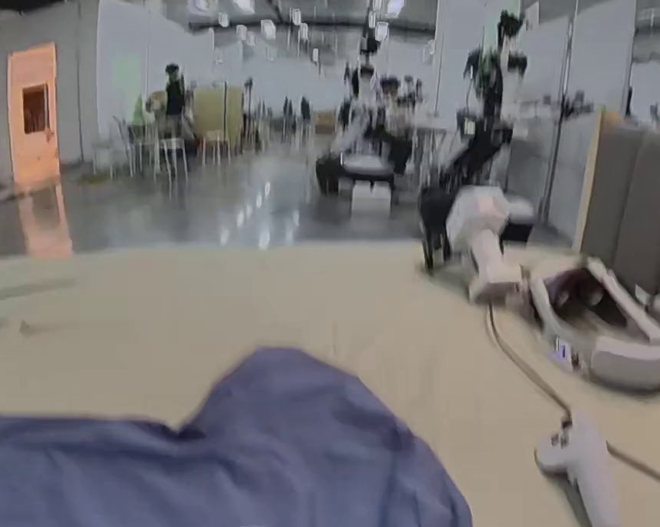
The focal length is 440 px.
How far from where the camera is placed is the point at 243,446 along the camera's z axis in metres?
0.352

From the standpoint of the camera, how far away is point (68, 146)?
241.99 inches

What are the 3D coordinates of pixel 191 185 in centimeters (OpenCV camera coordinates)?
(-146.8, -86.3, 451.7)

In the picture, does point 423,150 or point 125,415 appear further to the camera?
point 423,150

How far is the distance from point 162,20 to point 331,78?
113.40 inches

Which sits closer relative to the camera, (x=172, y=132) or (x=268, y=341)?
(x=268, y=341)

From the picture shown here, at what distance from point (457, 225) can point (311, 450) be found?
52.2cm

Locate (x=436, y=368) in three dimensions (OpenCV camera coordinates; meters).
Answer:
(0.127, 0.124, 0.499)

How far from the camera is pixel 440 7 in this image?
5131mm

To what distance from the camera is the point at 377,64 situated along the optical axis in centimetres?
376.2

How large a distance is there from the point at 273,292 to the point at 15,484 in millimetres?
480

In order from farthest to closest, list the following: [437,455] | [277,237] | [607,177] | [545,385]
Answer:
[277,237], [607,177], [545,385], [437,455]

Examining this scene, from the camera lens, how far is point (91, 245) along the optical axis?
2.746 metres

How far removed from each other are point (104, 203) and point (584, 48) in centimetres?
426.0

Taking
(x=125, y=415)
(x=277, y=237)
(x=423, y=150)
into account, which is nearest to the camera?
(x=125, y=415)

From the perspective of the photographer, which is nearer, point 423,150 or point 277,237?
point 277,237

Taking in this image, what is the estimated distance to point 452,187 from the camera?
261.2cm

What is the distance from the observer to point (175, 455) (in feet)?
1.137

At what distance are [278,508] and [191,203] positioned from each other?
12.262 ft

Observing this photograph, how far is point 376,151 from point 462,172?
176.7 cm

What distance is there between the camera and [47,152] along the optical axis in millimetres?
6100

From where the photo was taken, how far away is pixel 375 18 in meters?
6.300

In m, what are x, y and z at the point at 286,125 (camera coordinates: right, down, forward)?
(-0.679, -2.140, 6.572)
